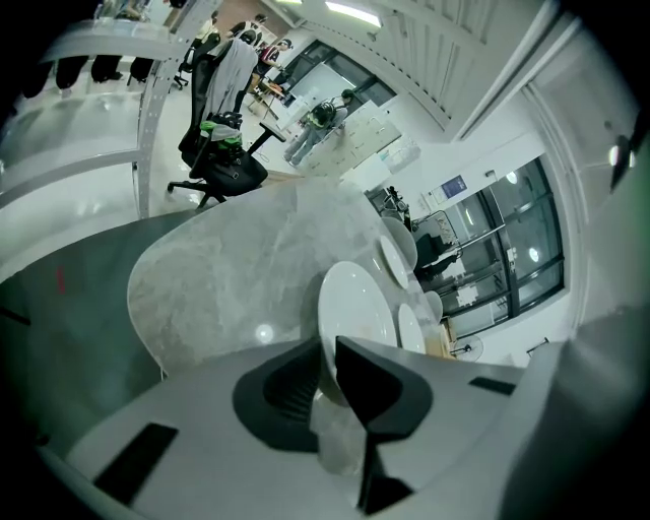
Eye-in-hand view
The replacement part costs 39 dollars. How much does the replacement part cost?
39 dollars
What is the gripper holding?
Nothing that can be clearly seen.
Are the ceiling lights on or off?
The ceiling lights are on.
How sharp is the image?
It is rather soft, with blurred detail and dark, distorted edges.
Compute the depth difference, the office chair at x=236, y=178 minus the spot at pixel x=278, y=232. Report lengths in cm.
about 66.9 cm
